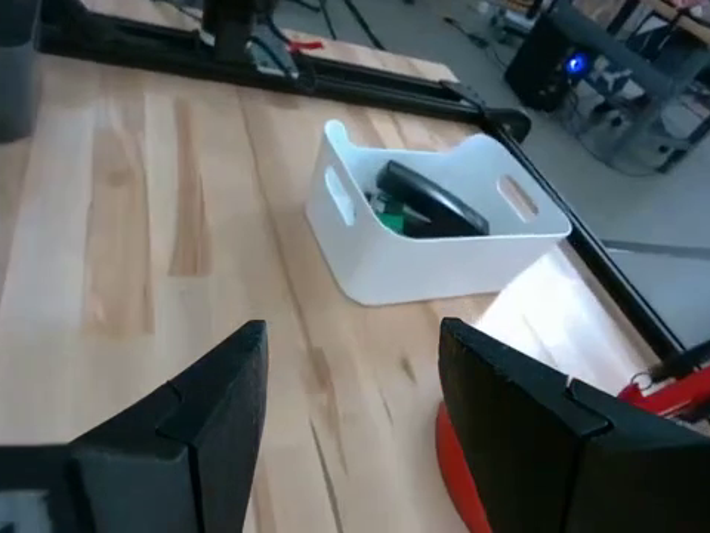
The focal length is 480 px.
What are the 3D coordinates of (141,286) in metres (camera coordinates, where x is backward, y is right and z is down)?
(-0.314, -0.144, 0.013)

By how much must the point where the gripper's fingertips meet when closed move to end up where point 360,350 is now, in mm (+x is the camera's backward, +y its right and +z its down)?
(-238, 1, 42)

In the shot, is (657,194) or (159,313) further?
(657,194)

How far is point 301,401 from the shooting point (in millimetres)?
303

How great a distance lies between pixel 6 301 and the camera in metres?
0.271

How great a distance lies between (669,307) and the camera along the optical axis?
2.268m

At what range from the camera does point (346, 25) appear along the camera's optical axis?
3.219 meters

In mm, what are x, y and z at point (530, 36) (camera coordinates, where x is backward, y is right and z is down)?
(-3360, 1189, -1569)

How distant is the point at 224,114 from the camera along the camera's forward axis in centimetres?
48.7

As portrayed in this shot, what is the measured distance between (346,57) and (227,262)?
44.1 centimetres

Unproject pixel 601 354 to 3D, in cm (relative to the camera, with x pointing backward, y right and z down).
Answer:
(-44.8, 21.9, 7.9)

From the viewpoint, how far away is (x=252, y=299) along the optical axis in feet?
1.123

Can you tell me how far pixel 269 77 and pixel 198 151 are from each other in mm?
161

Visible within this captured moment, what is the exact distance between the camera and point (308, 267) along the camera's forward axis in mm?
384

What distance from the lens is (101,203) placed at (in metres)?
0.349

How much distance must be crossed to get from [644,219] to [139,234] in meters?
3.041

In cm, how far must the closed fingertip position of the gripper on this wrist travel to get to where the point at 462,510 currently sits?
22.9

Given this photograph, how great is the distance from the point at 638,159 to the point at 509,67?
42.21 inches

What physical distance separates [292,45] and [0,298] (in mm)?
424

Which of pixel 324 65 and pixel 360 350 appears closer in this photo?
pixel 360 350

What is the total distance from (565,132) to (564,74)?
1.227 ft

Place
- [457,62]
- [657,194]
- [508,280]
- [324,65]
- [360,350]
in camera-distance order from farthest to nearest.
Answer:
1. [457,62]
2. [657,194]
3. [324,65]
4. [508,280]
5. [360,350]

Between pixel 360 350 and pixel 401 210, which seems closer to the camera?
pixel 360 350

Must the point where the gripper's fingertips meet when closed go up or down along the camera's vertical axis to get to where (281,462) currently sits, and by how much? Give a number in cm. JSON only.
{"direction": "down", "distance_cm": 9.4}

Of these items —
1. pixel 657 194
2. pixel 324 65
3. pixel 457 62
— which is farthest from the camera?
pixel 457 62

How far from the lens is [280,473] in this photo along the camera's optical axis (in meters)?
0.268

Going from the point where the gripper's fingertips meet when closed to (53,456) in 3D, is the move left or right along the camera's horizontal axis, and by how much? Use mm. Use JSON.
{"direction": "left", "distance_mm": 24}
